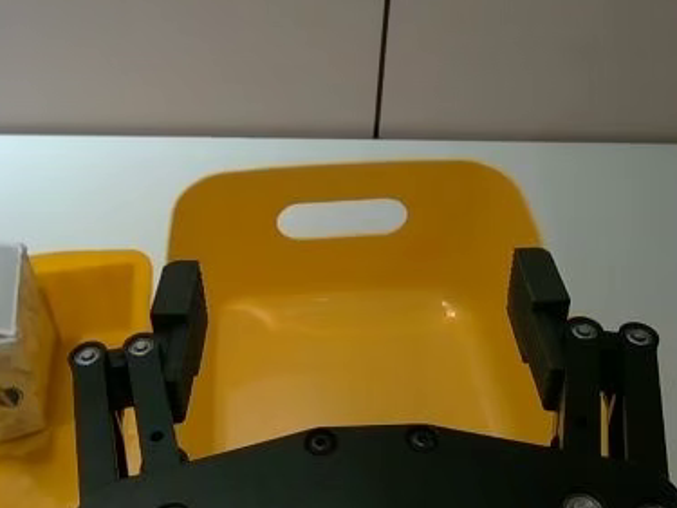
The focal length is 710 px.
Question: What's the camera depth reading for the point at 58,335? Give it in centimeters.
Answer: 46.4 centimeters

Question: Depth to the point at 578,80, please. Give it in centimeters.
Answer: 56.7 centimeters

Question: Distance of the point at 8,434 from the lens? Give it in centimeters.
Answer: 41.5 centimeters

Question: In terms of distance from the camera, does the point at 650,413 exceed the point at 9,178? Reply YES or NO.
Answer: NO

Question: How far away from the viewer does the point at 206,127 sit? Give it in centimeters.
Answer: 61.6 centimeters

Question: How far does the point at 573,33 lie from the point of view of this shot? Give it in centimeters.
Answer: 53.1 centimeters

